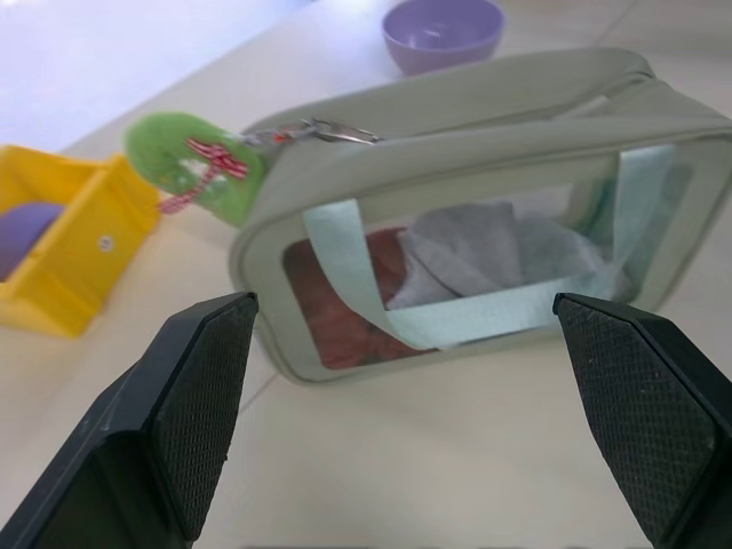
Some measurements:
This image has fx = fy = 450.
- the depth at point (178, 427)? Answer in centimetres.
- Approx. 6.4 cm.
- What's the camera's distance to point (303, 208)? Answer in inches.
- Approx. 7.7 in.
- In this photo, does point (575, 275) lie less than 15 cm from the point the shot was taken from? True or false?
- False.
